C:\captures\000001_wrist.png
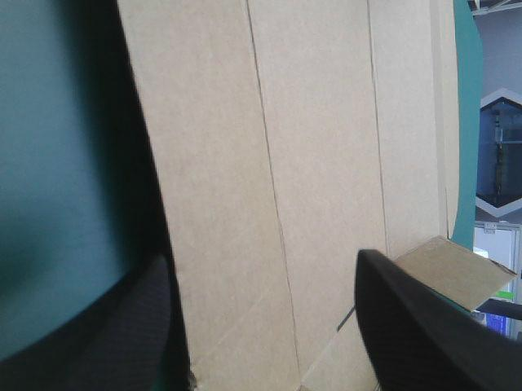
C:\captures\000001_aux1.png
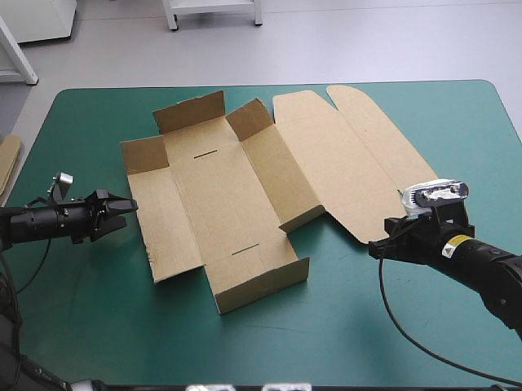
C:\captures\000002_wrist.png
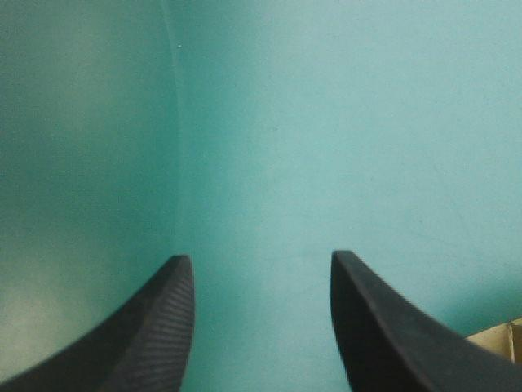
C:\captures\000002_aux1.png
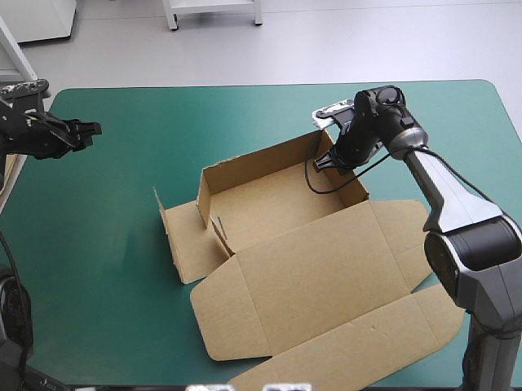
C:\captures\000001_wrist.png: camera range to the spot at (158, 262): 11.0cm
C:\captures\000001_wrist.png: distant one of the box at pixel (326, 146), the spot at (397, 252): the spot at (397, 252)
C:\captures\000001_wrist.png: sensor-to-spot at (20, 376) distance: 6.3cm
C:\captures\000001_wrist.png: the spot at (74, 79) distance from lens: 14.3cm
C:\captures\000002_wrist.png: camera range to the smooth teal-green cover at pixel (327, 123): 34.4cm
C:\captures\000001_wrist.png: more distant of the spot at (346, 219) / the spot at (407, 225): the spot at (407, 225)
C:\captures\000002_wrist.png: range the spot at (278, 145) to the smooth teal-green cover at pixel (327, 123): 4.8cm
